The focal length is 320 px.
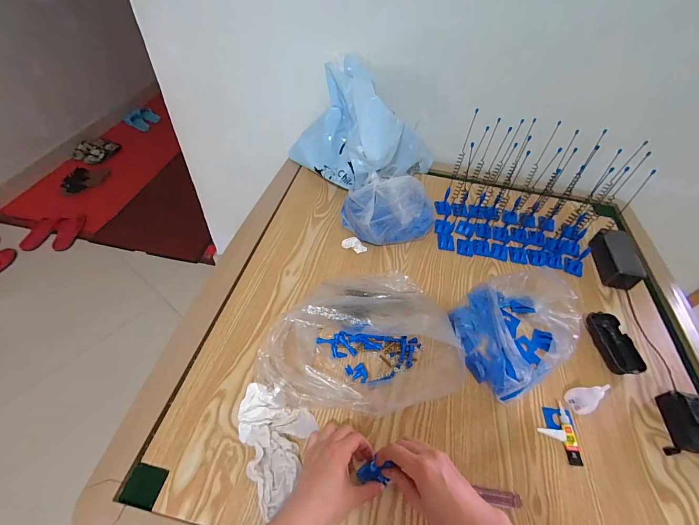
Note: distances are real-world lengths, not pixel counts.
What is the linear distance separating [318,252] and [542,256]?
0.475 metres

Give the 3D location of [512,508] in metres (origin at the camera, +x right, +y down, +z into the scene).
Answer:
(0.210, 0.316, 0.415)

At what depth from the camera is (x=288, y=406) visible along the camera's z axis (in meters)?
0.451

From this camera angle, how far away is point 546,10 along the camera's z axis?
2.845ft

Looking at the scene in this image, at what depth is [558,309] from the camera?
0.536m

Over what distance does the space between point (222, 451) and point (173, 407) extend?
0.099 metres

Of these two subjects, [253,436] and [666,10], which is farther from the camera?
[666,10]

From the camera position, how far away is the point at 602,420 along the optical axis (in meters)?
0.497

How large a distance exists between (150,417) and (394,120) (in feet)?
2.232

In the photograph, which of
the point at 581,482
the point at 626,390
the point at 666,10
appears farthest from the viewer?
the point at 666,10

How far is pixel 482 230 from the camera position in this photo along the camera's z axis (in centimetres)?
73.2

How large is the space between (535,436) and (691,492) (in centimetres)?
20.8

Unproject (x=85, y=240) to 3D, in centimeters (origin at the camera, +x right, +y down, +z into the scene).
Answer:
(-140.3, -11.9, 171.8)

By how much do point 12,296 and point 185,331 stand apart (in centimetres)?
170.1

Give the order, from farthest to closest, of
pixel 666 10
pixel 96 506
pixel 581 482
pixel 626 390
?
pixel 666 10
pixel 626 390
pixel 581 482
pixel 96 506

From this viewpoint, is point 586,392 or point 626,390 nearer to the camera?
point 586,392

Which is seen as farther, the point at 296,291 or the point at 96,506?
the point at 296,291

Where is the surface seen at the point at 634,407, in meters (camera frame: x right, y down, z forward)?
(0.451, 0.230, 0.512)

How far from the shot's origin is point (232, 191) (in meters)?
1.292

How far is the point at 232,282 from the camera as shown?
2.004ft

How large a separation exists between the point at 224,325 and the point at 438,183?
627mm

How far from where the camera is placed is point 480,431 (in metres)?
0.473

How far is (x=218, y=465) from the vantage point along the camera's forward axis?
0.419 meters
